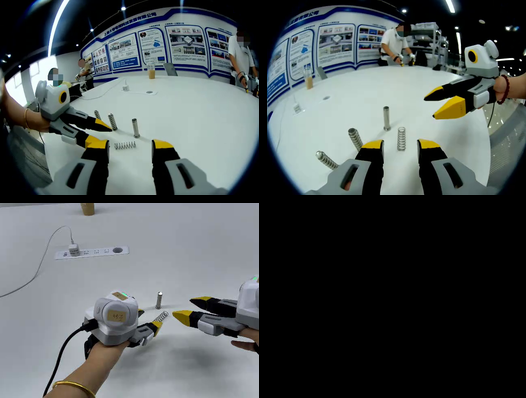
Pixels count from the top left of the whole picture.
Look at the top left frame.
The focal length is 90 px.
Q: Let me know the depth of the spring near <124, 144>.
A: ~7.4 inches
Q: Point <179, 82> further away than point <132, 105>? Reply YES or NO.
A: YES
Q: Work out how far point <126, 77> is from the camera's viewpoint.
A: ~47.4 inches
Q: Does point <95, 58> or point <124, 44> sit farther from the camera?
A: point <95, 58>
